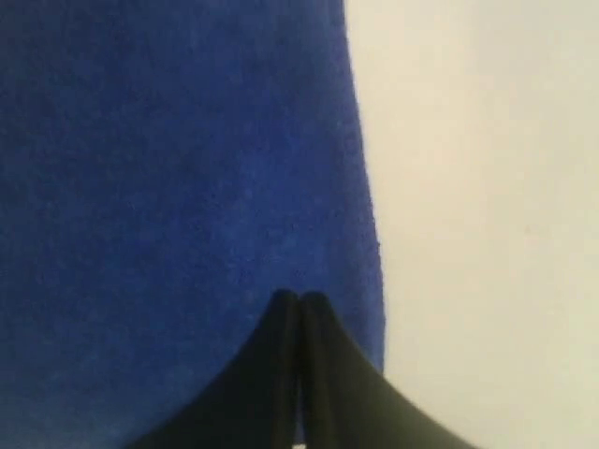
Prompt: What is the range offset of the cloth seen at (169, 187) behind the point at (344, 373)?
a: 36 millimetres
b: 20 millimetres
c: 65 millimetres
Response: c

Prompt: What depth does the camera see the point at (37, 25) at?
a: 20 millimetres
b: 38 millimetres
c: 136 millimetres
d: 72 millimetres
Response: c

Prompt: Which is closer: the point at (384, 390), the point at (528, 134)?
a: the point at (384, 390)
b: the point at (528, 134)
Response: a

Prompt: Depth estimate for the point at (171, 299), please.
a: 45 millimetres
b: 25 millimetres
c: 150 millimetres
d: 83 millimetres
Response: c

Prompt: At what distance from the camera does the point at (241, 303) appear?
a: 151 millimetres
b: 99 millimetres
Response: a

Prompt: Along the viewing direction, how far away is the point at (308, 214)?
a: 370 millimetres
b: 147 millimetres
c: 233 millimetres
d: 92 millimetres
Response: b

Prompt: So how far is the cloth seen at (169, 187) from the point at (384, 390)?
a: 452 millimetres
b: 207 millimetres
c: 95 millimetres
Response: c

